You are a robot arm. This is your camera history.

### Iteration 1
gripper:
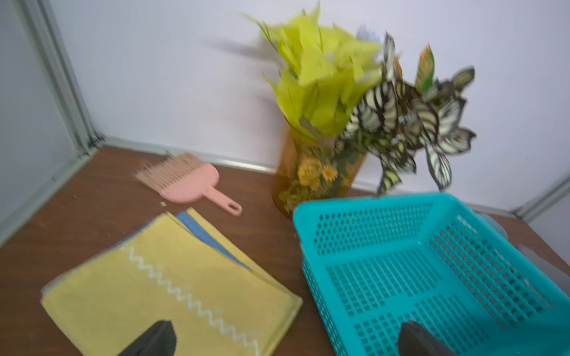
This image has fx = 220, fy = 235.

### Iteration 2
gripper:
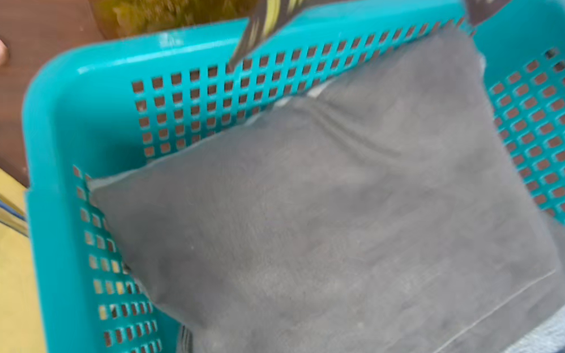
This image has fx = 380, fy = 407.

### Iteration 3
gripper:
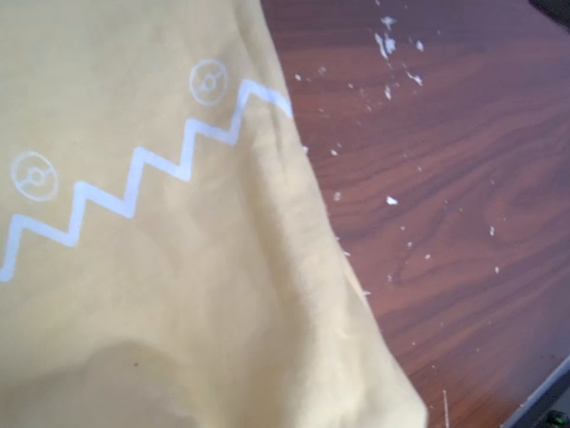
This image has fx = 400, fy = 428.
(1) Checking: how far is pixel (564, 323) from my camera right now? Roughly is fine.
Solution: About 15 inches
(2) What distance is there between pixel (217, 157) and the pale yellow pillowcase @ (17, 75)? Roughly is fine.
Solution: About 2 inches
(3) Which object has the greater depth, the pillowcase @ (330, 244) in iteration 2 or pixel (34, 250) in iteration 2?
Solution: The pillowcase @ (330, 244) in iteration 2
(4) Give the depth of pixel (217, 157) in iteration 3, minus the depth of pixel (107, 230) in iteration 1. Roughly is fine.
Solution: -8 inches
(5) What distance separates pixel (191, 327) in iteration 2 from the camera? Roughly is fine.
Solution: About 7 inches
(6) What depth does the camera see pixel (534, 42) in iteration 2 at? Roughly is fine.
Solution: About 12 inches
